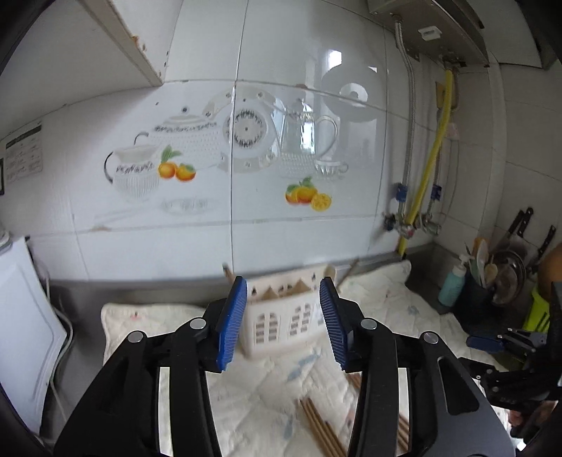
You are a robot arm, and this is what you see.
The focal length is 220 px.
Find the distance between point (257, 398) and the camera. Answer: roughly 10.4 in
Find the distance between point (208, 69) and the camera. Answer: roughly 10.7 in
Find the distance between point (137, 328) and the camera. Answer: roughly 13.0 in
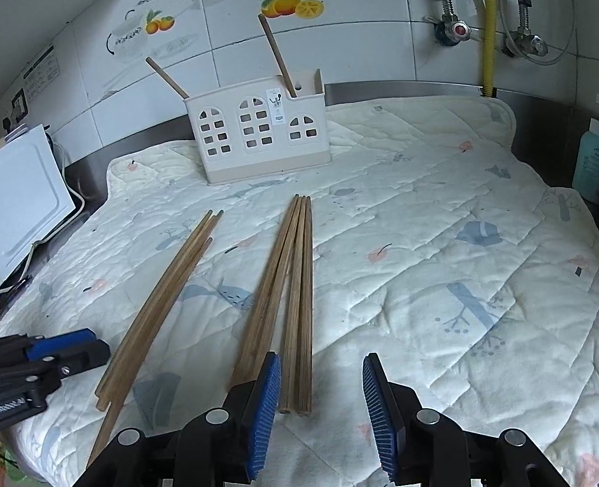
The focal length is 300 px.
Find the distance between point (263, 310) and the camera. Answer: roughly 7.8 in
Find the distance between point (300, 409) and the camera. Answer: roughly 5.2 in
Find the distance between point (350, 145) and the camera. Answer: roughly 18.4 in
